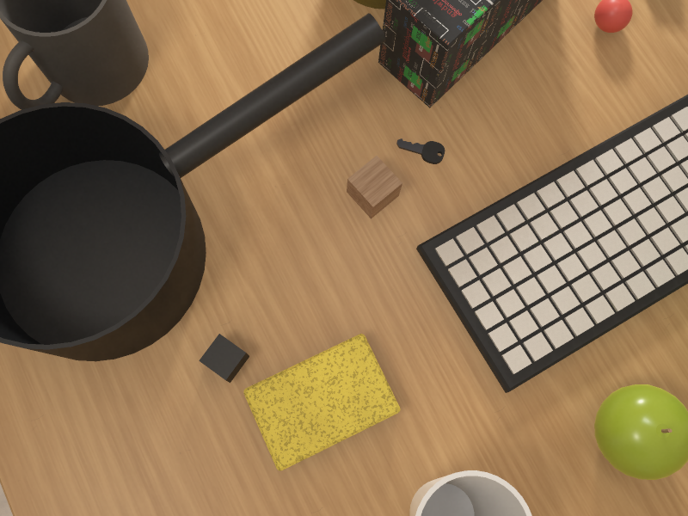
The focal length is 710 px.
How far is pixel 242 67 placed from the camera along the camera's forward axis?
1.978 ft

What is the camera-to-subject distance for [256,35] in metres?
0.610

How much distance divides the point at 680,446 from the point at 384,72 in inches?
14.39

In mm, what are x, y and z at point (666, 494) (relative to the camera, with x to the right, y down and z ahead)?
(238, 174, 524)

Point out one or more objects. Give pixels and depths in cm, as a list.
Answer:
- mug (77, 52): 51.4 cm
- ball (613, 15): 59.2 cm
- block (373, 187): 54.7 cm
- key (424, 150): 58.4 cm

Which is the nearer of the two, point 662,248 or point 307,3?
point 662,248

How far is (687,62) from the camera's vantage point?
613 mm

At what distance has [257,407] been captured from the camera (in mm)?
510

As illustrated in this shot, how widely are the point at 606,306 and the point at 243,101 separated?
30.9cm

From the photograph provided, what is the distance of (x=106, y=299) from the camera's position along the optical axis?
0.547 m

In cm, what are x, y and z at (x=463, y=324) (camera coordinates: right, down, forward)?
(9.2, 5.1, 54.8)

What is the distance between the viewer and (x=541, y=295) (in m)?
0.542

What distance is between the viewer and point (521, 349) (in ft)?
1.743

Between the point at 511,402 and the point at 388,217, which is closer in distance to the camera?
the point at 511,402

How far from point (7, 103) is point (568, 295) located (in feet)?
1.575

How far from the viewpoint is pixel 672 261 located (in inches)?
21.68

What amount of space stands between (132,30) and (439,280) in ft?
1.009

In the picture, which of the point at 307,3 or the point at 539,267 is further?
the point at 307,3
